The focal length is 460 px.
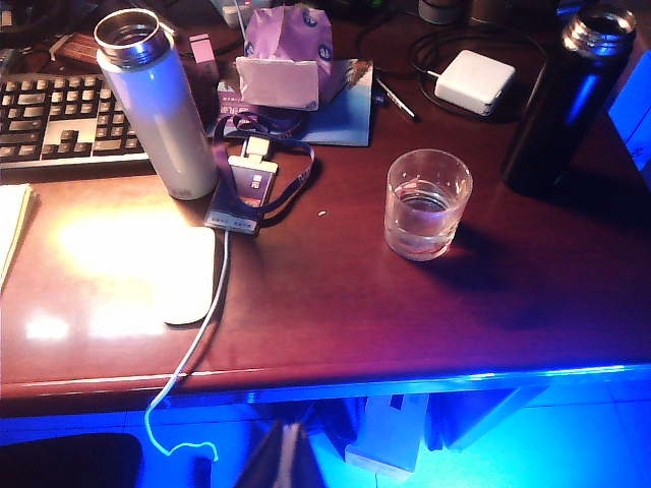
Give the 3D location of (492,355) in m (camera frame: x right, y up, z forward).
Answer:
(0.150, -0.105, 0.439)

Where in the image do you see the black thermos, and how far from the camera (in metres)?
(565, 97), 0.422 metres

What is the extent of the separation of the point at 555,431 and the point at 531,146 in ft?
3.507

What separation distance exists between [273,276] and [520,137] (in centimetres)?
30.2

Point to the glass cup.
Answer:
(427, 203)

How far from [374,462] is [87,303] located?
0.812 metres

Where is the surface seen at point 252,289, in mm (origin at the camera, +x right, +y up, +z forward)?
(-85, -46, 480)

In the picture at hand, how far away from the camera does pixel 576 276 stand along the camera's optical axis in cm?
48.1

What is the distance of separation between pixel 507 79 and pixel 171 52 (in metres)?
0.415

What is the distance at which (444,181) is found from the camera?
46.6 cm

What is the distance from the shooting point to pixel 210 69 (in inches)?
24.96

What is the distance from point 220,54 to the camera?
694mm

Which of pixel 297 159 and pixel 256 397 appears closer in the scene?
pixel 256 397

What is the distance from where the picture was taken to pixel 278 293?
47.8 cm

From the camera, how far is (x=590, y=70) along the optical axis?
394 millimetres

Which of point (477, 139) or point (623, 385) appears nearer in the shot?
point (477, 139)

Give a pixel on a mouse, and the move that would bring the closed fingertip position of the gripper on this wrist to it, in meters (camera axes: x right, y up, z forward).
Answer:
[188,276], offset (-0.143, 0.006, 0.387)

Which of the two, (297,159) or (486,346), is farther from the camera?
(297,159)

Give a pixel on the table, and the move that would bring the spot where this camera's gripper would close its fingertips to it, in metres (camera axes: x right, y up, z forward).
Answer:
[336,316], offset (0.011, -0.034, 0.368)

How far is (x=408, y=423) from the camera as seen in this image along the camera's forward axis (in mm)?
1094

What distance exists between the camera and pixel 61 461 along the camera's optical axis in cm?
67.0
